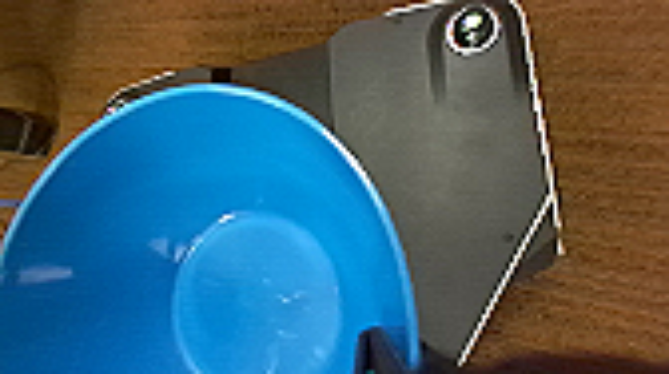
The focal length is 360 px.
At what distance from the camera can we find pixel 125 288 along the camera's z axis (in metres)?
0.17

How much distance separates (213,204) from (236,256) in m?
0.03

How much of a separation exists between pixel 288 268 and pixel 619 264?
0.48 meters

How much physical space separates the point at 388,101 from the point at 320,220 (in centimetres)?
30.3

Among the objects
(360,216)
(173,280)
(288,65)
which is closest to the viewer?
(360,216)

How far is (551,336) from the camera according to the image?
1.656ft

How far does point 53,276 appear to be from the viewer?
6.12 inches

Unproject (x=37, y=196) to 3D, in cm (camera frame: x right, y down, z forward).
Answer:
(-11.8, 0.4, 14.3)

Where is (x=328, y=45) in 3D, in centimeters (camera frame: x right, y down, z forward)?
(-0.8, -20.9, 53.2)

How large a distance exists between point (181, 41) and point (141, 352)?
2.705ft

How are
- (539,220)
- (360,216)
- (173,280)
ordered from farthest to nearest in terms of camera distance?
1. (539,220)
2. (173,280)
3. (360,216)

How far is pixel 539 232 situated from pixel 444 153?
125 mm

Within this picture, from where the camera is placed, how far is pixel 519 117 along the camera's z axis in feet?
1.26

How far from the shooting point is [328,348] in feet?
0.53

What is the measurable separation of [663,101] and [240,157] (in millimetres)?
574

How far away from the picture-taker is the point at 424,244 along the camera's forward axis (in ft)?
1.28

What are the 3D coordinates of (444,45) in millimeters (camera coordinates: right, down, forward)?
(129, -165, 420)

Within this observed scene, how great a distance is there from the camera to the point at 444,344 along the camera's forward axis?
36.4cm

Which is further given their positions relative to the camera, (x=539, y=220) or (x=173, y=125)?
(x=539, y=220)

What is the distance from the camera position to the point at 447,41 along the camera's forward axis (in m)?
0.41

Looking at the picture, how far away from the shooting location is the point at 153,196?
17.3 centimetres

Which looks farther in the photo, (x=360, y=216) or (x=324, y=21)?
(x=324, y=21)
